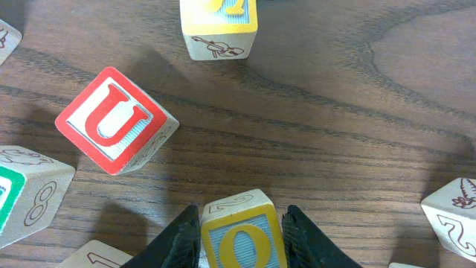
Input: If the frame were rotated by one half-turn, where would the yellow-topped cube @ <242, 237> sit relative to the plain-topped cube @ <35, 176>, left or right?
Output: left
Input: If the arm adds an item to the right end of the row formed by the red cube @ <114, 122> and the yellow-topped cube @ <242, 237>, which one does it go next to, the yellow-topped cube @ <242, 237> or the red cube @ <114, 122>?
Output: the yellow-topped cube
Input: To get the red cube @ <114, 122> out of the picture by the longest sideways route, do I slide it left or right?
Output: right
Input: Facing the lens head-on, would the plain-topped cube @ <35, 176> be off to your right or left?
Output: right
